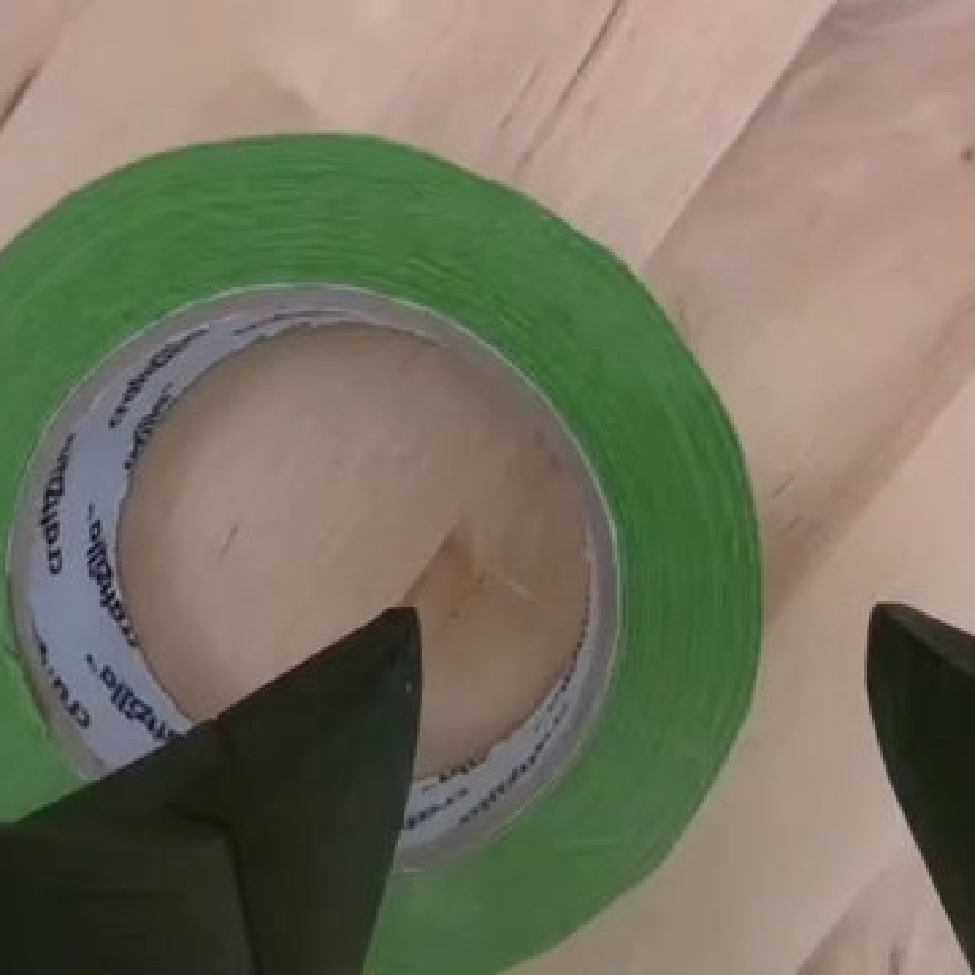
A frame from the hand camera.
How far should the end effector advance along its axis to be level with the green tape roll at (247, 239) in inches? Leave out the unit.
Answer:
0.7
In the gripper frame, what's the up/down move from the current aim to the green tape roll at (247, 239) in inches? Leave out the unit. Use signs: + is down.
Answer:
-1.8
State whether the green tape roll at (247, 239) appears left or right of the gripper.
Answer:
left
